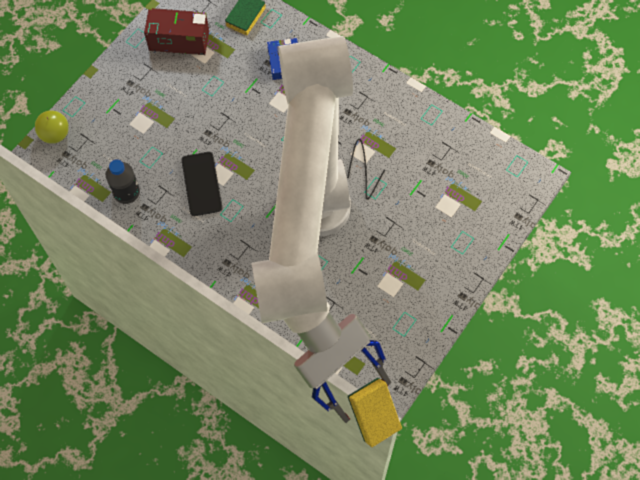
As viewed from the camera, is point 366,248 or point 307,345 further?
point 366,248

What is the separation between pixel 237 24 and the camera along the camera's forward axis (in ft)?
8.17

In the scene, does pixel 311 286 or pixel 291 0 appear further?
pixel 291 0

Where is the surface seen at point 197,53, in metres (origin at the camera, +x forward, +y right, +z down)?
(2.480, -0.283, -0.431)

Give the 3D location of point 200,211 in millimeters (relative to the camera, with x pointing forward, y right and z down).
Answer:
(2320, -258, -62)

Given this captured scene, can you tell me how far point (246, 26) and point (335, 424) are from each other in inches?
36.65

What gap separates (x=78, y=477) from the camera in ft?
9.64

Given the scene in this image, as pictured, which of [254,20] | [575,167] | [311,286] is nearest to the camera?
[311,286]

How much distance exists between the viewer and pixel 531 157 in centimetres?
237.7

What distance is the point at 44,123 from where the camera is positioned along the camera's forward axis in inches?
92.16

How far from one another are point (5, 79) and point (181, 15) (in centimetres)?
121.5

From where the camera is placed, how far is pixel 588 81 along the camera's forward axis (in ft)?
11.23

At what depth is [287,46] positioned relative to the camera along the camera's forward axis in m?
1.82

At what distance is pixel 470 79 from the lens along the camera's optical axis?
3.43 meters

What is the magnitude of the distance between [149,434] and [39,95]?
3.825 ft

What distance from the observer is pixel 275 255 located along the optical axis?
5.873 feet

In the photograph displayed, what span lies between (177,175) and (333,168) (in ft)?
1.39
